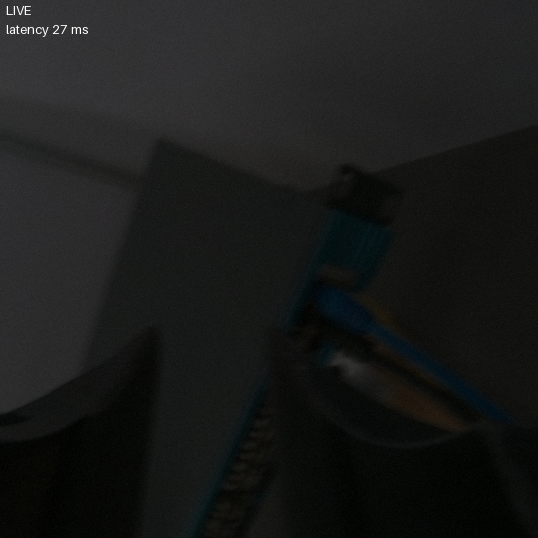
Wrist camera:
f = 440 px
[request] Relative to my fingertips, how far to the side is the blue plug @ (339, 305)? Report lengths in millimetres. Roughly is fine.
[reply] 57 mm to the right
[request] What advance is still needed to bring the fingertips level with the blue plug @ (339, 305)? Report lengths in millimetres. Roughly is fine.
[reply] 37 mm
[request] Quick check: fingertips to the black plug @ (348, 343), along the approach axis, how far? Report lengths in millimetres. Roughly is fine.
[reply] 26 mm
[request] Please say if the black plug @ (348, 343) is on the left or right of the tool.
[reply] right
